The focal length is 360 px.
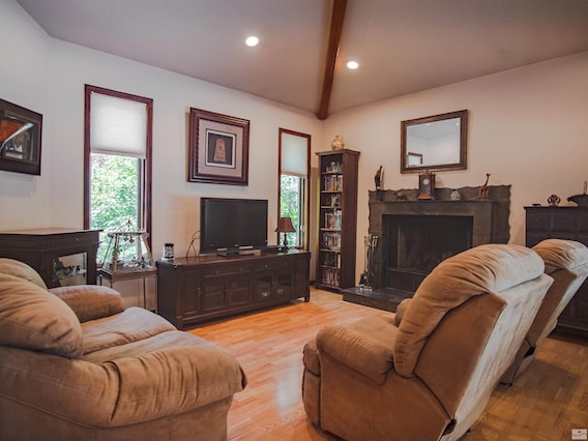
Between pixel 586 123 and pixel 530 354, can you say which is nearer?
pixel 530 354

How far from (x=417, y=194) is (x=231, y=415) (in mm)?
3955

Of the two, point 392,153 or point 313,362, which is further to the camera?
point 392,153

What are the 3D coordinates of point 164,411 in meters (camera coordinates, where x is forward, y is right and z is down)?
(1.32, -0.48, 0.71)

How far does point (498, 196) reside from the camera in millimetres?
4509

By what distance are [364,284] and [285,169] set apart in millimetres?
2170

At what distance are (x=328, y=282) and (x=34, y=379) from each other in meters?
4.99

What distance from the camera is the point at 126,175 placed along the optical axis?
162 inches

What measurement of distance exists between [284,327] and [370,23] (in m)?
3.63

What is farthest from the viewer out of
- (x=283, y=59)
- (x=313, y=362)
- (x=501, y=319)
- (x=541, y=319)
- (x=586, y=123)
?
(x=283, y=59)

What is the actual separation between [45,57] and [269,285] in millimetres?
3398

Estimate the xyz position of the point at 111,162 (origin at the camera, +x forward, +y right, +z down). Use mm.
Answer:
(3975, -2046, -654)

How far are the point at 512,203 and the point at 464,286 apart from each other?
11.8 ft

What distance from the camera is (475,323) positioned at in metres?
1.43

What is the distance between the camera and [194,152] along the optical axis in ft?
14.8

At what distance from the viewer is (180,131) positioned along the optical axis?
446 cm

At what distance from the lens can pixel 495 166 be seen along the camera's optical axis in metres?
4.56

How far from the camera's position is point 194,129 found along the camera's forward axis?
4512mm

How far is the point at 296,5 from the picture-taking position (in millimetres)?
3913

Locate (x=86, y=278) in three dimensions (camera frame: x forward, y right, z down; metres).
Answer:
(3.10, -1.82, 0.51)

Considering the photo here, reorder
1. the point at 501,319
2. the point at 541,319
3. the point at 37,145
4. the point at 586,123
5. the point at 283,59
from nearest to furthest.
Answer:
the point at 501,319 < the point at 541,319 < the point at 37,145 < the point at 586,123 < the point at 283,59

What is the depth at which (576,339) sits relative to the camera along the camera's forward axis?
387 cm

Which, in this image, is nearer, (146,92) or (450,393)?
(450,393)
